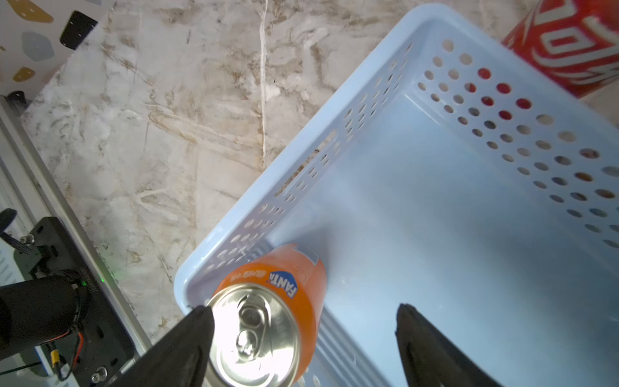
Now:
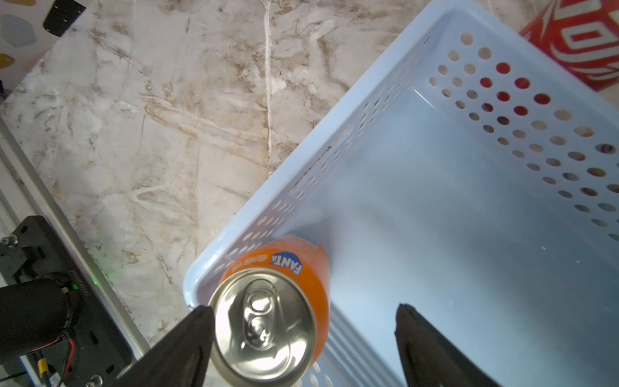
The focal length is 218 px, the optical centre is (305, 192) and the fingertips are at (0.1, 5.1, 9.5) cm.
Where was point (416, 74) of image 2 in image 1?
[404, 79]
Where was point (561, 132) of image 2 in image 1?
[545, 136]
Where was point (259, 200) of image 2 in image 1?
[245, 203]
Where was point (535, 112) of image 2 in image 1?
[519, 116]
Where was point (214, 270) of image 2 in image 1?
[204, 269]
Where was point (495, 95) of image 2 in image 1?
[479, 100]
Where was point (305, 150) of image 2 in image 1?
[290, 153]
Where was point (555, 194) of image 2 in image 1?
[547, 199]
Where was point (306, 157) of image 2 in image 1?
[291, 160]
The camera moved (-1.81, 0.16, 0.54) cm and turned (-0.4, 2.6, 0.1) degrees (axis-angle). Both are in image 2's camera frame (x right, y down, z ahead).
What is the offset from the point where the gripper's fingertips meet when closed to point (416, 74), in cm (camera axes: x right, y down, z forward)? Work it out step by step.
Match in image 1: (404, 79)
Lens distortion: small
Corrected for the turn = (404, 79) rotated by (0.4, -2.6, -0.1) degrees = (392, 79)
Disparity in x = 392 - 416 = -24 px
Pixels from centre = 392 - 305 = 87 px
Depth = (focal length * move right - pixels from centre * move ahead) / disparity = (218 * (-1.81) - 87 * 0.54) / (-24) = (-394.58 - 46.98) / (-24) = -441.56 / (-24) = 18.4 cm
Right of the camera ~ 9.4 cm
Down from the camera ~ -9.3 cm
Offset = (right, down, depth) - fingertips = (9.4, -9.3, 18.4) - (0.1, 5.1, 9.5) = (9.3, -14.4, 8.9) cm
Between the fingers? no
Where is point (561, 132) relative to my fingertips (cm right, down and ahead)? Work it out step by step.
Match in image 1: (545, 136)
Lens distortion: small
Corrected for the turn = (545, 136) rotated by (0.4, -2.6, -0.1) degrees = (524, 137)
Disparity in x = 524 - 561 = -37 px
Pixels from centre = 524 - 305 = 219 px
Depth = (focal length * move right - pixels from centre * move ahead) / disparity = (218 * (-1.81) - 219 * 0.54) / (-37) = (-394.58 - 118.26) / (-37) = -512.84 / (-37) = 13.9 cm
Right of the camera ~ 16.5 cm
Down from the camera ~ -3.6 cm
Offset = (right, down, depth) - fingertips = (16.5, -3.6, 13.9) - (0.1, 5.1, 9.5) = (16.4, -8.7, 4.4) cm
Between the fingers? no
